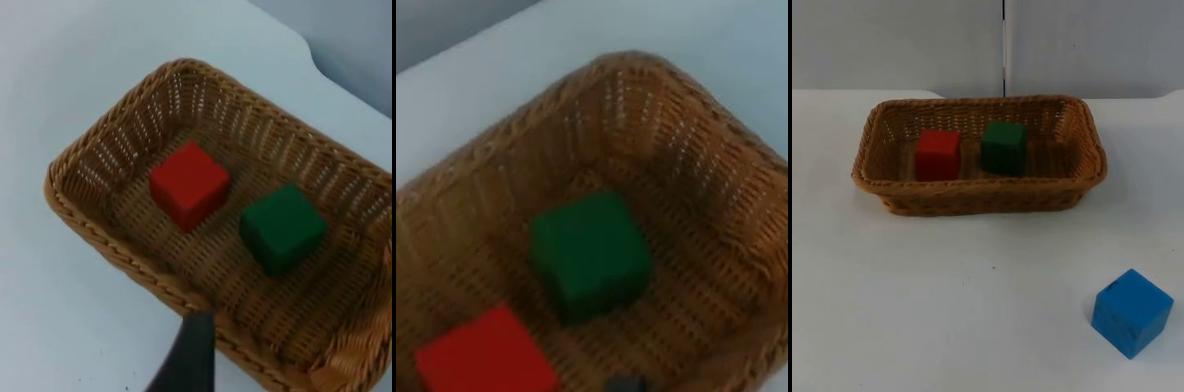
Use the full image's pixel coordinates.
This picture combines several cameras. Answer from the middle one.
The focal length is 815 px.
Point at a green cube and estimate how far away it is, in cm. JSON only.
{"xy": [590, 253], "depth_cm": 41.5}
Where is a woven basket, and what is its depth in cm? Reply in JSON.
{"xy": [787, 219], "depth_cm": 46.2}
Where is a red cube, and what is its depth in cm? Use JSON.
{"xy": [487, 376], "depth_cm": 37.4}
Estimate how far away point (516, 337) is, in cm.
38.6
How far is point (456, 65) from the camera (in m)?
0.540
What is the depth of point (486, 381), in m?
0.373
